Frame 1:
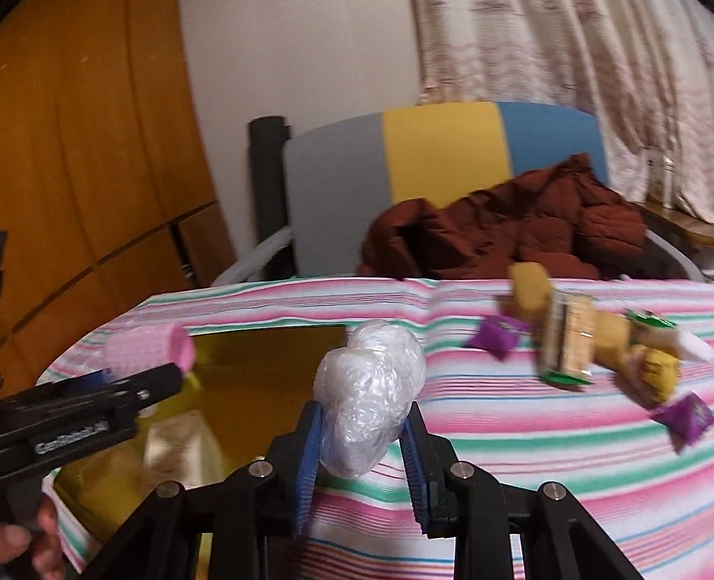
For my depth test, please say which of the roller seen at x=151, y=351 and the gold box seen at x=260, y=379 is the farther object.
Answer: The gold box
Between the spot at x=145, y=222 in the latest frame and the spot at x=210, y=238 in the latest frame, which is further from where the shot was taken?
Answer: The spot at x=210, y=238 in the latest frame
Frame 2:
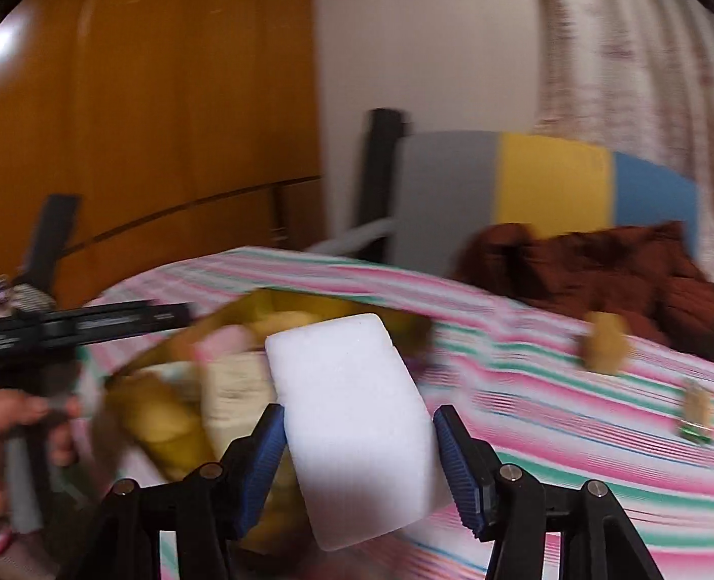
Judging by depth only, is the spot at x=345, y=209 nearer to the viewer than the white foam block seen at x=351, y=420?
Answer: No
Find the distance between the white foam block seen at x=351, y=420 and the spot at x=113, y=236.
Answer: 96.9 centimetres
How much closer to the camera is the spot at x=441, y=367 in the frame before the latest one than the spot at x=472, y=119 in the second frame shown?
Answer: 77.3 centimetres
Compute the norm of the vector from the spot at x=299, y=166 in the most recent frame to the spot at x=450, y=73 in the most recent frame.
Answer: 80.3 centimetres
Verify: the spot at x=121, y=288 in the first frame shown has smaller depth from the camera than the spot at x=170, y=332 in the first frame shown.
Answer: No
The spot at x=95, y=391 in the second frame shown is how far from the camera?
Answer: 30.2 centimetres
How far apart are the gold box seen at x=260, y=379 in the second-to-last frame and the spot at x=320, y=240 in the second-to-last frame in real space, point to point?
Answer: 79.1 centimetres
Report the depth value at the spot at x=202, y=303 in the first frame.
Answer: 60.5 centimetres
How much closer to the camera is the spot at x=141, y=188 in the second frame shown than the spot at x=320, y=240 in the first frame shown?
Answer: 31.6 centimetres
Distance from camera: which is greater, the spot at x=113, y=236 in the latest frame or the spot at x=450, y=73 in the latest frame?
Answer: The spot at x=450, y=73 in the latest frame
